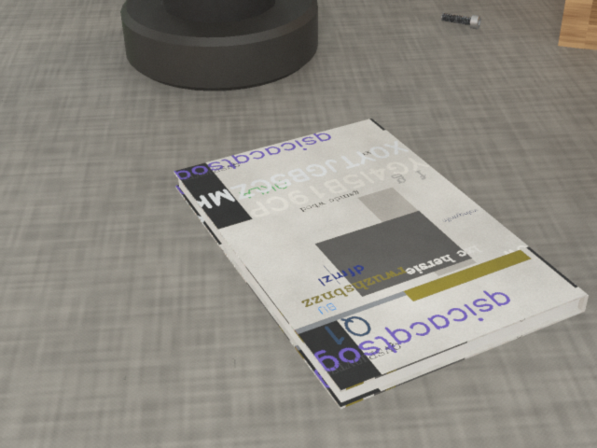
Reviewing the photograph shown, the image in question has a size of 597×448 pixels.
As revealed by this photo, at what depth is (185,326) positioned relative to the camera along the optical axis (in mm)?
370

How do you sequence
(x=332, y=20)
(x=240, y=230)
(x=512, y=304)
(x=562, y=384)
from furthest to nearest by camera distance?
(x=332, y=20), (x=240, y=230), (x=512, y=304), (x=562, y=384)

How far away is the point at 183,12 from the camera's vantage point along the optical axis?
545mm

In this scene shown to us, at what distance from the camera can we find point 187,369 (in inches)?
13.74

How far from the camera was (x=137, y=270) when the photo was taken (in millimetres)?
401

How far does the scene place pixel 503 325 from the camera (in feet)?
1.16

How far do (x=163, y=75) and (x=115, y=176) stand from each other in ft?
0.34

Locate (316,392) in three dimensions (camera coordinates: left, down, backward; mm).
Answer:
(-7, 64, -338)

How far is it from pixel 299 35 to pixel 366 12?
11.4 cm

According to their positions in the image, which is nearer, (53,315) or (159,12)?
(53,315)

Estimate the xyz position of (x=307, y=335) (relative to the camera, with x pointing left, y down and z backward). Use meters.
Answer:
(-0.003, 0.044, -0.350)

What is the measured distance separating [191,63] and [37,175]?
0.12 metres

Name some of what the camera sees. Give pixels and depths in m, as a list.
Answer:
- bolt (463, 20): 0.617 m

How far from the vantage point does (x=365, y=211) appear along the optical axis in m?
0.42

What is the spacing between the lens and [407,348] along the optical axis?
0.34m

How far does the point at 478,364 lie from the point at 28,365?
0.582 ft

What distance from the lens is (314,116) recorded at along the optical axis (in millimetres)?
517

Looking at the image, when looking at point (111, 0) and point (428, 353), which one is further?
point (111, 0)
